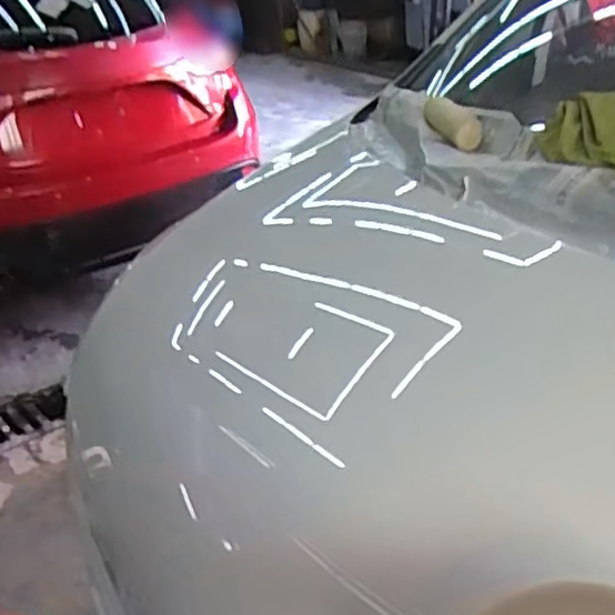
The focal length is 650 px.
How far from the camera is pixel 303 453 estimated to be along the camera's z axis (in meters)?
1.559

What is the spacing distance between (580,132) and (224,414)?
1.049m

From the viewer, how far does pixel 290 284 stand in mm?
2036

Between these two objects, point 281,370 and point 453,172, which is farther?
point 281,370

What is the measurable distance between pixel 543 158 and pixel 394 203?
947 mm

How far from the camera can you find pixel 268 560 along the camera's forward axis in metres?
1.514

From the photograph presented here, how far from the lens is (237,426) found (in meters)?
1.618

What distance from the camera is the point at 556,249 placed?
160.2 cm

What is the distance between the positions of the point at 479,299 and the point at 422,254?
21.9cm

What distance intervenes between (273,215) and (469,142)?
35.97 inches

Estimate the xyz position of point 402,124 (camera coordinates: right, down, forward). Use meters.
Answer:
(0.192, -0.340, 1.307)

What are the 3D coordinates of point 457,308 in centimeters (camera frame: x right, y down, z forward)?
(46.2, 0.0, 195.4)

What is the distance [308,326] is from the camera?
1.920 meters

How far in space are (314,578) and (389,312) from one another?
2.527 ft

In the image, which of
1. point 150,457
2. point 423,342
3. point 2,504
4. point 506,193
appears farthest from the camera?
point 2,504

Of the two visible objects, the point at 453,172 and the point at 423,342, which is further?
the point at 423,342

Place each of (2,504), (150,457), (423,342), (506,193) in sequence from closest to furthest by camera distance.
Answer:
(506,193) < (150,457) < (423,342) < (2,504)

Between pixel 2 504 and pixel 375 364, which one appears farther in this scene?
pixel 2 504

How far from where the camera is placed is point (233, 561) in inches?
60.11

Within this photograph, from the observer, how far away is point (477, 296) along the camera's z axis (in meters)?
1.890

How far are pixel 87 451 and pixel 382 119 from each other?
104.2cm

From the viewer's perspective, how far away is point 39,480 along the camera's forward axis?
2.297 metres

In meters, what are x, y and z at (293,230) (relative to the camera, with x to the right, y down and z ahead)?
(-0.022, -0.217, 2.057)
